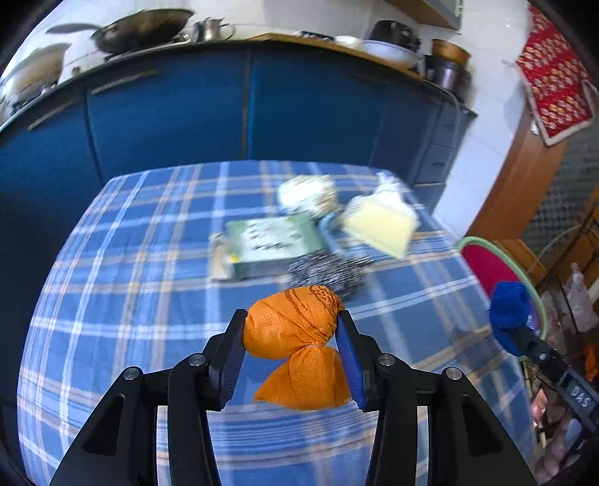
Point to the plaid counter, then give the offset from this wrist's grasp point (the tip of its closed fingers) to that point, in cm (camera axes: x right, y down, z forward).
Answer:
[112, 299], offset (-17.8, 0.9, 4.2)

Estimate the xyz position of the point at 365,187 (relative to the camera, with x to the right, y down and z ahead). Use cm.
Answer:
(11.6, -11.1, 35.3)

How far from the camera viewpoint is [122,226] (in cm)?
24.3

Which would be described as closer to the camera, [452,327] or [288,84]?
[452,327]

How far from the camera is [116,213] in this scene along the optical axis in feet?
0.855

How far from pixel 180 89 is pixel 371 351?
55.7 centimetres

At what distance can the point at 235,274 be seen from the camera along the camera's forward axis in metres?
0.197

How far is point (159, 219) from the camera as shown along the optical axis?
25.6 centimetres

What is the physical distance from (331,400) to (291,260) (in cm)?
13.2

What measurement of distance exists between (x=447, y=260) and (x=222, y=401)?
29.6 cm

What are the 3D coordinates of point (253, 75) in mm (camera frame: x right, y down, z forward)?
(-94, -417, 408)

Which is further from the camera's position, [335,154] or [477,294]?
[335,154]

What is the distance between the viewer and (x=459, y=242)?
0.322 meters

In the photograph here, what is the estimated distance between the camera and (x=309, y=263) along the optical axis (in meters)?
0.179

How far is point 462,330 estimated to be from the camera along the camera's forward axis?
18.4 cm

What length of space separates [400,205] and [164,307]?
28.9 cm

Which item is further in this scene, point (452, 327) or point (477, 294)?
point (477, 294)

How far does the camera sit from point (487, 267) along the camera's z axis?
0.356 meters
